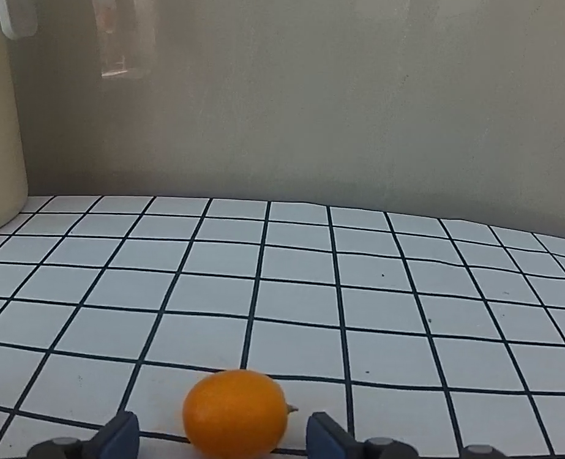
Query: What is the depth value of the surface at column 364, row 131?
Result: 0.368 m
Query: What's the distance to the surface at column 526, row 156 from the camera position?
Result: 0.364 m
Query: Is the surface at column 31, row 192 nearer the camera than the surface at column 255, row 293 is? Yes or no?
Result: No
